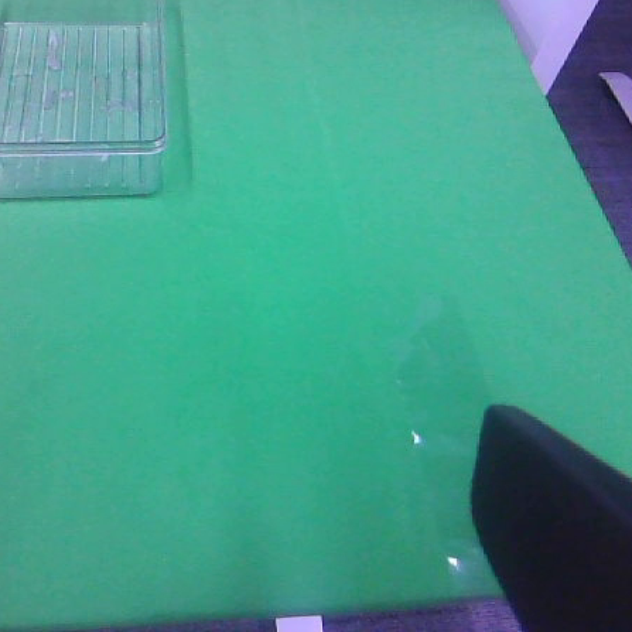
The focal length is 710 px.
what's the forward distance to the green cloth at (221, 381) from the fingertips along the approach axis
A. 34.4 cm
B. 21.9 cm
B

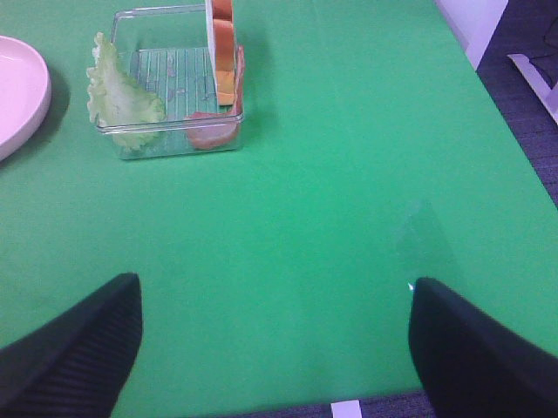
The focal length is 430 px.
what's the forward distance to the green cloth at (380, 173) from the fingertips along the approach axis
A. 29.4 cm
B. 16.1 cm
A

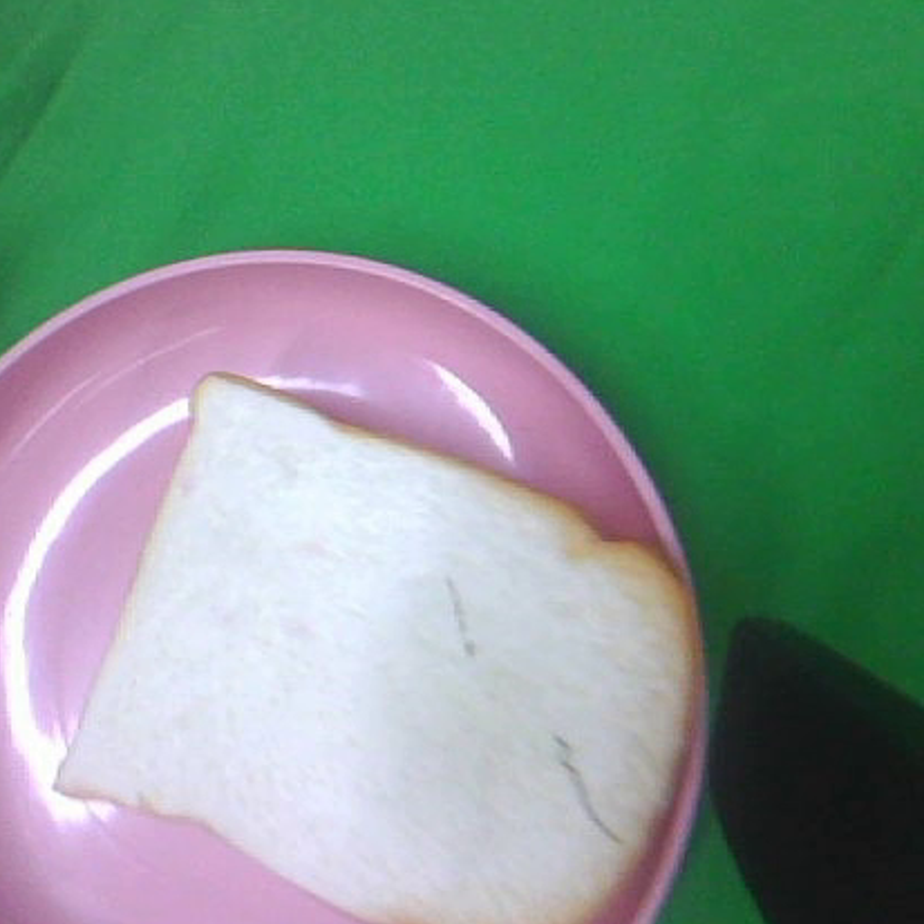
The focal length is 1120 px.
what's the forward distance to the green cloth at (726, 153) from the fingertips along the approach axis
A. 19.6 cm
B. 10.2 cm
A

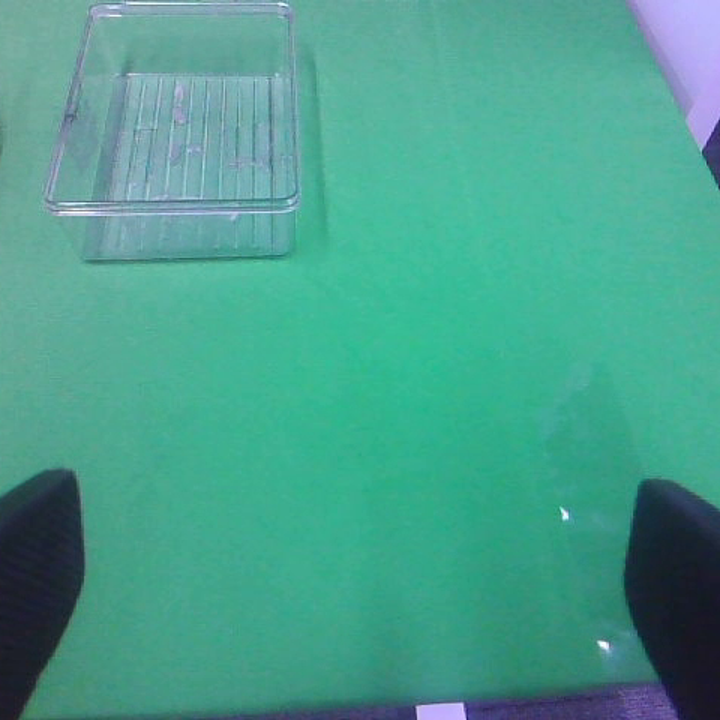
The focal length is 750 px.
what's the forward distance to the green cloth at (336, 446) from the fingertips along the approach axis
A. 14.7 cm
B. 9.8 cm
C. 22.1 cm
C

